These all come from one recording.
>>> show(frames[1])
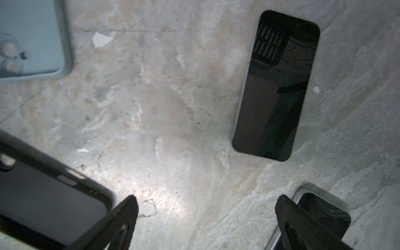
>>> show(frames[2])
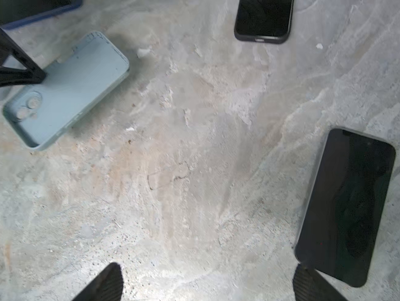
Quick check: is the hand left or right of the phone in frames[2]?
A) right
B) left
B)
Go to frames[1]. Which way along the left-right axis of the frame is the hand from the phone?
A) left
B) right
A)
